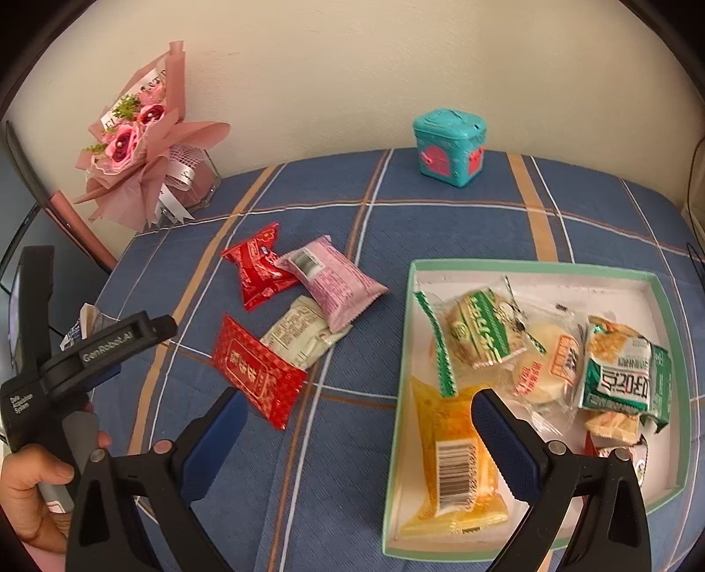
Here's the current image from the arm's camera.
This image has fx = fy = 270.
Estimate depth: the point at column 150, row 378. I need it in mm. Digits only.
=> 262
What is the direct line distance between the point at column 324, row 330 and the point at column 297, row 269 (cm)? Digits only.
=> 6.4
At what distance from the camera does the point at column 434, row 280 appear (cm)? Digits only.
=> 23.6
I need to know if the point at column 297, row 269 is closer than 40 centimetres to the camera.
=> yes
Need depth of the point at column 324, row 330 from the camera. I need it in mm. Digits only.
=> 228
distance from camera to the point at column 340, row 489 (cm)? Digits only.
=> 17.0
